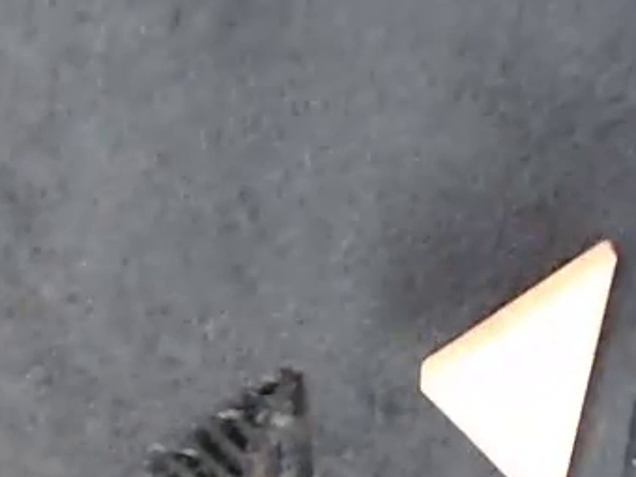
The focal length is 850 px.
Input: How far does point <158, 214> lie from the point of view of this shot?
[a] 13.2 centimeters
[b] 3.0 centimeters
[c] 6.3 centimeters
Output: a
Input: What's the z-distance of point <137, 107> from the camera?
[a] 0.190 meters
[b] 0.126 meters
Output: b
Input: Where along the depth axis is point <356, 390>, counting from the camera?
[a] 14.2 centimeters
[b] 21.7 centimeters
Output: a
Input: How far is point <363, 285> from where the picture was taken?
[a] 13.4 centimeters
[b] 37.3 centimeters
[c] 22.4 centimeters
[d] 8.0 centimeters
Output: a
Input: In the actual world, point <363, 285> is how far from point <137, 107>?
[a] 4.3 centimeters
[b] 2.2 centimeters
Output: a
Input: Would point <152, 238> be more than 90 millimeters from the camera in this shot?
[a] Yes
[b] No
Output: a
